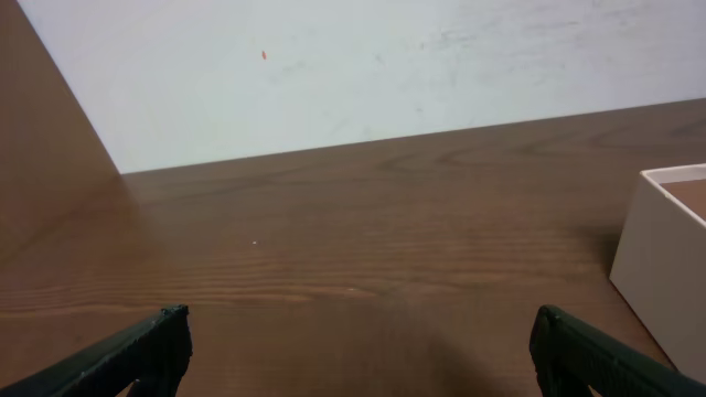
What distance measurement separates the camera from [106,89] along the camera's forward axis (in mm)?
601

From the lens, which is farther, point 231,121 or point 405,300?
point 231,121

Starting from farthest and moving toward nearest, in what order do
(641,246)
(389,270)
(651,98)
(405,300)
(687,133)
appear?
(651,98), (687,133), (389,270), (405,300), (641,246)

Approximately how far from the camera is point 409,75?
550 millimetres

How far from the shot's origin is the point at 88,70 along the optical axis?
58.5 centimetres

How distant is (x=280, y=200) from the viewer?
1.636 feet

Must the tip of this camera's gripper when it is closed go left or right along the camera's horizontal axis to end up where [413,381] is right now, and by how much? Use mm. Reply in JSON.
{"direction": "right", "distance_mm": 41}

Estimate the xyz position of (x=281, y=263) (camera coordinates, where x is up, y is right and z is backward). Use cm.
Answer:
(-6.8, -7.9, -38.4)

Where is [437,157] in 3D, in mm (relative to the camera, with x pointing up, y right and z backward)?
(62, 120, -527)

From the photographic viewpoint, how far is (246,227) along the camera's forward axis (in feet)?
1.49

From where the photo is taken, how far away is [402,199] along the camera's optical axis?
0.45 meters

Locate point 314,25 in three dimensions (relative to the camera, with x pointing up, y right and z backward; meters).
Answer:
(0.255, -0.060, -0.524)

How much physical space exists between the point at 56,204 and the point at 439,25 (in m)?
0.66

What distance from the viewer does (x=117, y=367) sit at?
6.8cm

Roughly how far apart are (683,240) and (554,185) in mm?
221

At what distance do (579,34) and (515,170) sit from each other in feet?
0.76

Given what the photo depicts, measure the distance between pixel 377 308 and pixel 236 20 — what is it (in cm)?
46.4

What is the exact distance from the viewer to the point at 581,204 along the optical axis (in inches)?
14.94

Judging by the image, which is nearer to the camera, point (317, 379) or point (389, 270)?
point (317, 379)

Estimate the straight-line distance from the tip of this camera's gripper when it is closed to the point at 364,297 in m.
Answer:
0.23

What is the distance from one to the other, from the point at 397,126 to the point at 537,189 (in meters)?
0.25

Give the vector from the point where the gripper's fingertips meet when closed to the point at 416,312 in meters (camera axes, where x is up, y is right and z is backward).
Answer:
(-0.061, 0.052, -0.204)

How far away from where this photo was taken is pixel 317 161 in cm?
58.3

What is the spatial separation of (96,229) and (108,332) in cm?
24.3

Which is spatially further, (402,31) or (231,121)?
(231,121)

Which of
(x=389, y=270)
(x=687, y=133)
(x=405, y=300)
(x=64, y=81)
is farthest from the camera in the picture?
(x=64, y=81)

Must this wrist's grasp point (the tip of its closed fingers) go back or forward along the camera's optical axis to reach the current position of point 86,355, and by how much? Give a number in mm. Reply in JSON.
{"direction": "back", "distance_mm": 30}
